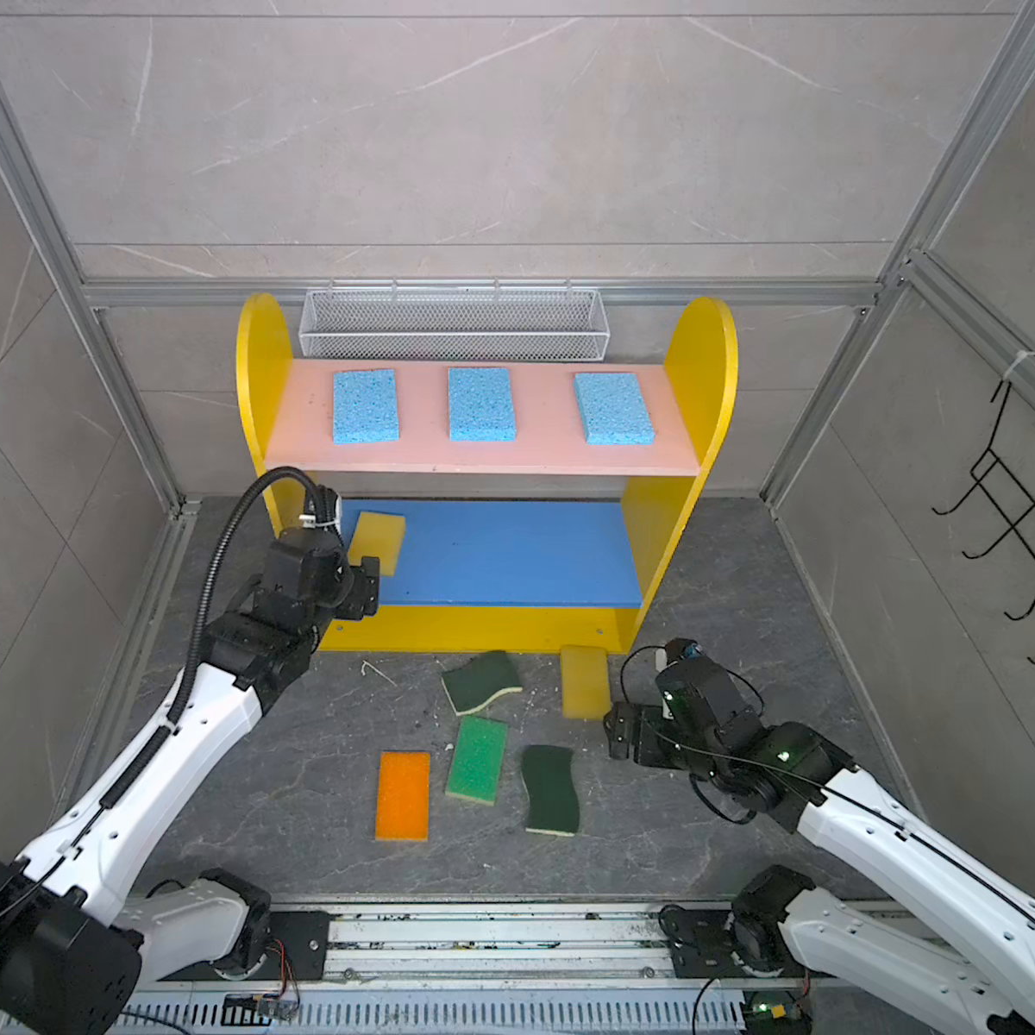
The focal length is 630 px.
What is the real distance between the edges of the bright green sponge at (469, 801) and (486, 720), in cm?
11.2
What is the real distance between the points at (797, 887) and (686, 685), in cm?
26.3
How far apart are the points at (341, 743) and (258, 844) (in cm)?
16.8
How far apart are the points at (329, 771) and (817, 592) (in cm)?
90.8
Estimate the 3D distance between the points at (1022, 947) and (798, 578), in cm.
82.4
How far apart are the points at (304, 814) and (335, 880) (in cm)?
9.6
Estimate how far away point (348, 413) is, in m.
0.73
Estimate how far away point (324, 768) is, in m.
0.90
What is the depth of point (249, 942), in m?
0.65
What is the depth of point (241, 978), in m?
0.72
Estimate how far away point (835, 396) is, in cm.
106.1
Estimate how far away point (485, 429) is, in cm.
71.6
